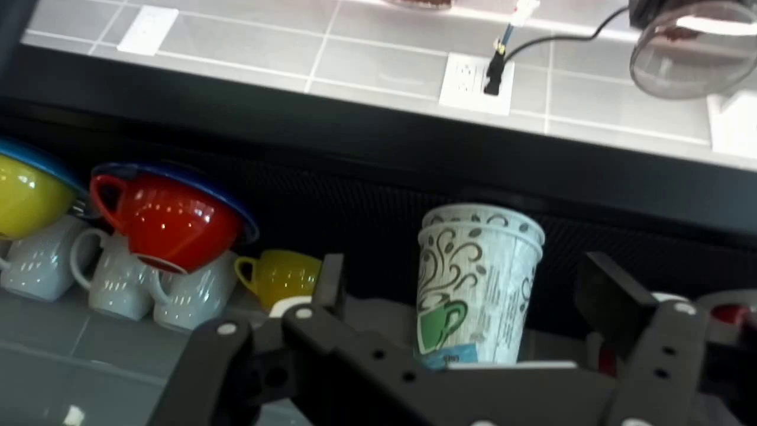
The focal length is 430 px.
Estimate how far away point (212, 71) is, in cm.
73.9
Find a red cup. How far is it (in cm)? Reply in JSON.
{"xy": [180, 225], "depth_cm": 33.0}
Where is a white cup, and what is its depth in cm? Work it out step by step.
Pixel: (119, 296)
Edge pixels: (76, 237), (146, 314)
Span in pixels = √((146 − 76)² + (314 − 237)²) = 104 px
Real span ≈ 12.2 cm
Depth = focal length × real span ÷ span in pixels = 430 × 12.2 ÷ 104 = 50.4 cm
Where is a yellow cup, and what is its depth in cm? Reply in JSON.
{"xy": [285, 270], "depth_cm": 47.2}
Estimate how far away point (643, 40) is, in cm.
54.9
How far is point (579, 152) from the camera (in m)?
0.270
